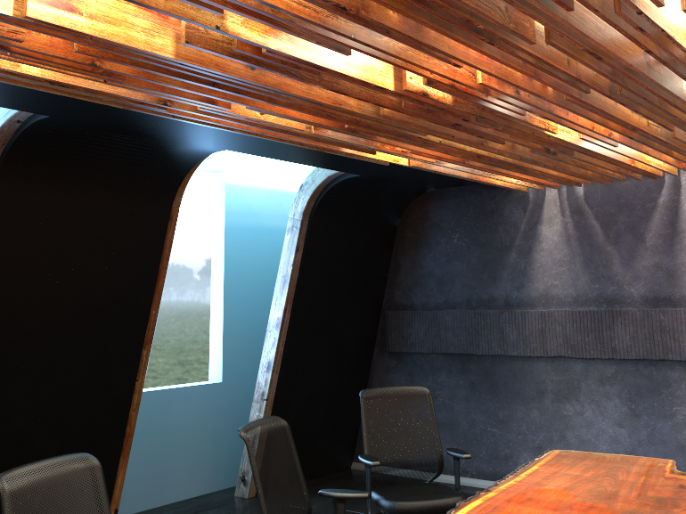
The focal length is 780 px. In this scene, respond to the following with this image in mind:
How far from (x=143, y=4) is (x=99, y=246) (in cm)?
361

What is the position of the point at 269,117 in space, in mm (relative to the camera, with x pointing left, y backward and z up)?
(444, -4646, 837)

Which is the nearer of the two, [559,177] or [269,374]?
[559,177]

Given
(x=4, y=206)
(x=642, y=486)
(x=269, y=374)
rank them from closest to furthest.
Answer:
(x=642, y=486) → (x=4, y=206) → (x=269, y=374)

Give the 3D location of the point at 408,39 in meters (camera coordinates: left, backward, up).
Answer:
(-0.28, -3.20, 0.91)

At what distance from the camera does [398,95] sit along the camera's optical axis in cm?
412

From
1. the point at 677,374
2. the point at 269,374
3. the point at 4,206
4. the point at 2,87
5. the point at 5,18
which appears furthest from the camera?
the point at 269,374

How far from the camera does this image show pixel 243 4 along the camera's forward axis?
274 cm

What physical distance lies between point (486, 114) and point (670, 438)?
13.4 feet

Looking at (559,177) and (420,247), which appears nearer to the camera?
(559,177)

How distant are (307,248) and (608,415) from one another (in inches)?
127

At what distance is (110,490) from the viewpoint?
671 centimetres

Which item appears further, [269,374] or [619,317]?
[269,374]

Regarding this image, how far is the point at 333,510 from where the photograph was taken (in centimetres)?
467

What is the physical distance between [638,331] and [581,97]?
3.82 metres

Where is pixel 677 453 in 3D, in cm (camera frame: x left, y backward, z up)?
(-292, -720, -169)

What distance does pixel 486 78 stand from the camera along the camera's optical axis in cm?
390

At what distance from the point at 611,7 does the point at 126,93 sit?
243 centimetres

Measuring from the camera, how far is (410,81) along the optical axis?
13.0 feet

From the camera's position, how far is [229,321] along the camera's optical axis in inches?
339

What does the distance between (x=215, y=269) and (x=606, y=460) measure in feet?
15.3

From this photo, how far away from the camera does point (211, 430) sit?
27.5 feet

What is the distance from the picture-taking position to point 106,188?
594cm
